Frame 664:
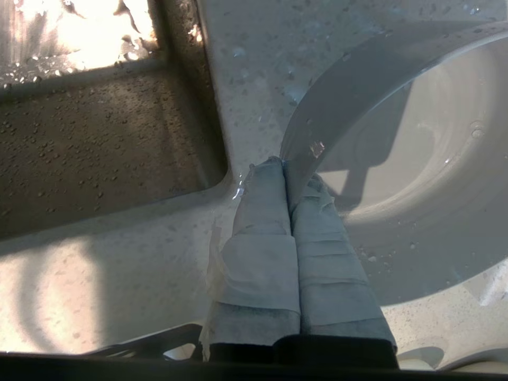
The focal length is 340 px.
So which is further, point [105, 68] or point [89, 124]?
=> point [105, 68]
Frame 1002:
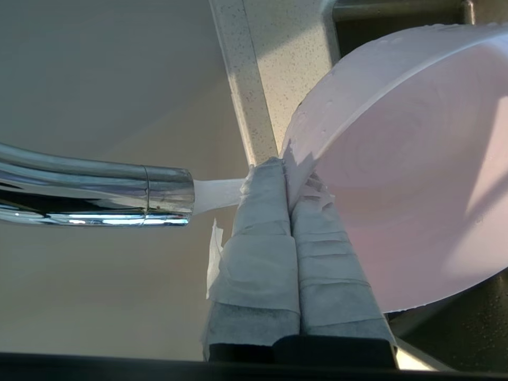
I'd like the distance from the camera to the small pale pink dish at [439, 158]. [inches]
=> 7.1
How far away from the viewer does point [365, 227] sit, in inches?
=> 7.6
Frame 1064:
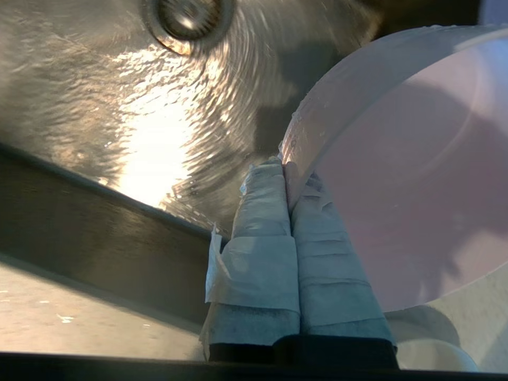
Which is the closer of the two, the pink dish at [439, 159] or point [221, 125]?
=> pink dish at [439, 159]
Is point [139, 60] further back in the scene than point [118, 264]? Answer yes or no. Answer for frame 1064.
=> yes
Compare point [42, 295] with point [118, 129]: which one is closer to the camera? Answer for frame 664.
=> point [42, 295]
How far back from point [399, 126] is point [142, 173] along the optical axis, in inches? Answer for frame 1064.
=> 12.0
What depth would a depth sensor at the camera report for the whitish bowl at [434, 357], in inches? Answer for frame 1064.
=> 11.7
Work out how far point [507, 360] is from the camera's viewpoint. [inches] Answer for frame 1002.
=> 13.8
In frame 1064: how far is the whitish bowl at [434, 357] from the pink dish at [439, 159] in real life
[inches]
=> 8.1
